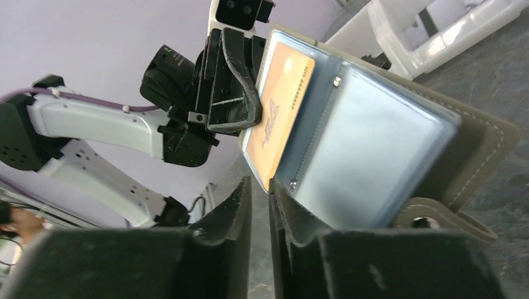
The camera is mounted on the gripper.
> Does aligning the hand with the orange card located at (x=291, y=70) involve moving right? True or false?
true
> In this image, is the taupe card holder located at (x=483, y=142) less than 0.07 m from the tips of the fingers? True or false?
false
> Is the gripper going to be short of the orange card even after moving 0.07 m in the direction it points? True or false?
false
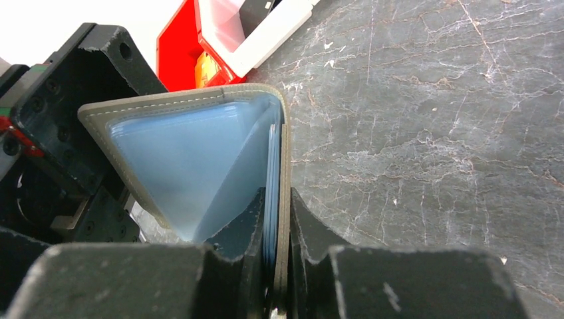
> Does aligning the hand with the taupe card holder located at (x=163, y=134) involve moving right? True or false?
false
